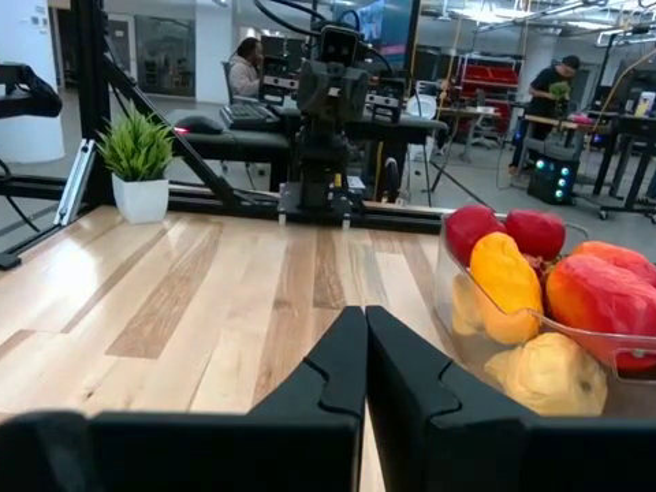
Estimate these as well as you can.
Input: please estimate depth for the surface at x=161, y=49
Reply in plain English.
Output: The surface at x=161, y=49 is at a depth of 4.39 metres.
Input: Check if the surface at x=125, y=116 is closer to camera than the surface at x=567, y=130. Reply YES or NO.
Output: YES
Input: What depth does the camera see the surface at x=116, y=145 at? Reply in plain English.
Output: The distance between the lens and the surface at x=116, y=145 is 0.64 metres.
Input: Find the depth of the surface at x=585, y=131. Reply in plain English.
Output: The camera's distance to the surface at x=585, y=131 comes out to 4.40 metres.
Input: Along the viewing direction, how far away is the surface at x=182, y=60? Reply in plain English.
Output: The camera sees the surface at x=182, y=60 at a depth of 4.45 metres.
Input: Could you tell me how far apart the surface at x=125, y=116 and the surface at x=567, y=130 really are? Reply in plain English.
Output: From the surface at x=125, y=116 to the surface at x=567, y=130 it is 4.80 metres.
